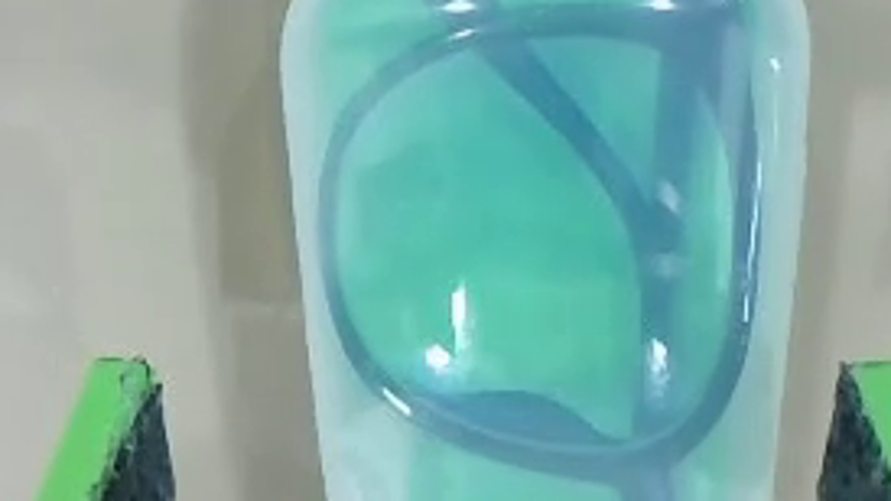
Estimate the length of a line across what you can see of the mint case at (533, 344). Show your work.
Physical span ≈ 6.0 cm
Edge pixels: (310, 344), (788, 344)
Span in pixels = 788 - 310 = 478 px
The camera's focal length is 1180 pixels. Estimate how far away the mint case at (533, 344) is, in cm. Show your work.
Distance from the camera = focal length * physical span / span in pixels = 1180 * 6.0 / 478 = 14.8 cm
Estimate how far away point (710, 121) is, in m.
0.133
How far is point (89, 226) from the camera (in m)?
0.160
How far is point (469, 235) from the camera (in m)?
0.137
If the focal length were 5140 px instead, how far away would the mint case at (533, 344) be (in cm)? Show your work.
Distance from the camera = focal length * physical span / span in pixels = 5140 * 6.0 / 478 = 64.5 cm
